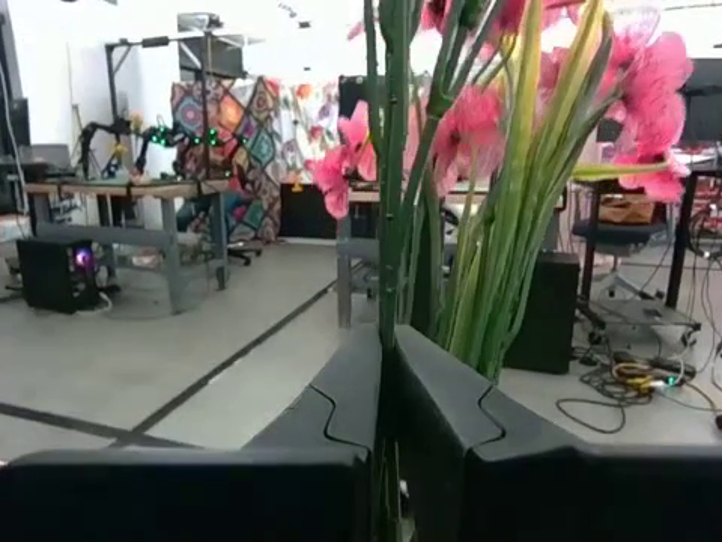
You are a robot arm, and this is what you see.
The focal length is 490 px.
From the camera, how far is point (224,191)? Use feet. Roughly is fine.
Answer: About 12 feet
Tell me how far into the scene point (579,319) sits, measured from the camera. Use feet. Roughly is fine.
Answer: About 10 feet
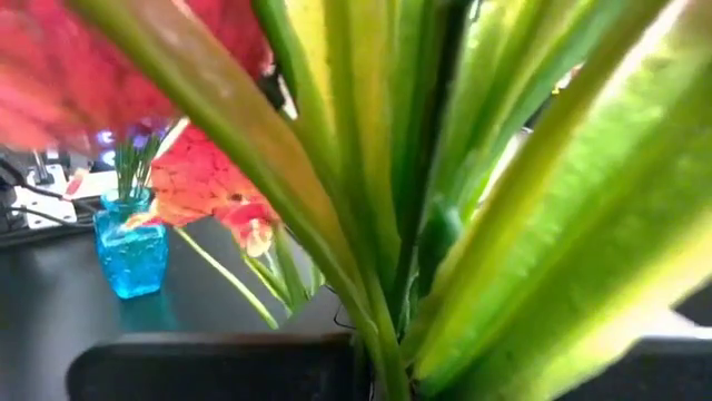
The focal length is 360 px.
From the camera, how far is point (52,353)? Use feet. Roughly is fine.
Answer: About 1 foot
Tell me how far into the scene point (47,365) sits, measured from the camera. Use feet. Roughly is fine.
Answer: About 1 foot
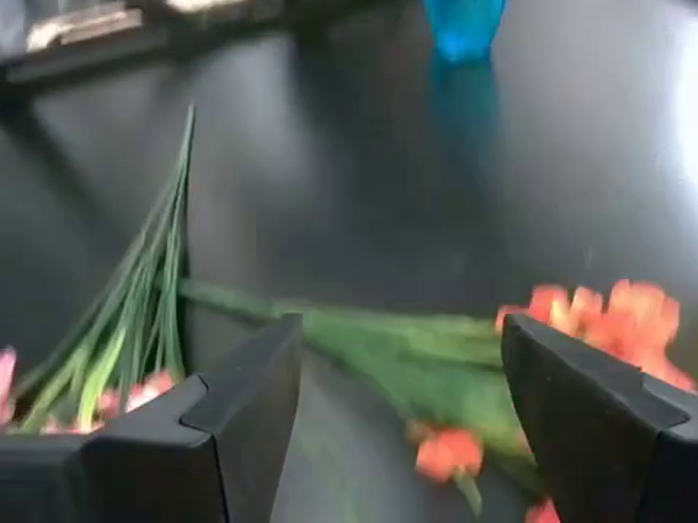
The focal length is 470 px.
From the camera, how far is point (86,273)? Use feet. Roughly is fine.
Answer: About 1 foot
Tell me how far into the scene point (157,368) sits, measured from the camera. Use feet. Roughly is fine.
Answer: About 1 foot
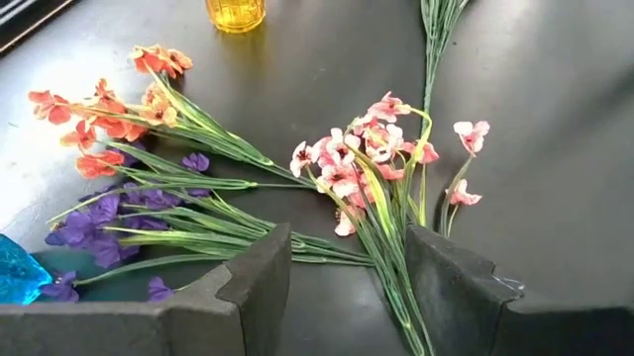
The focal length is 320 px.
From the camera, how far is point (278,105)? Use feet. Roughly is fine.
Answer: About 1 foot
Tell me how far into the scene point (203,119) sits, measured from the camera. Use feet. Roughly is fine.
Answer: About 1 foot
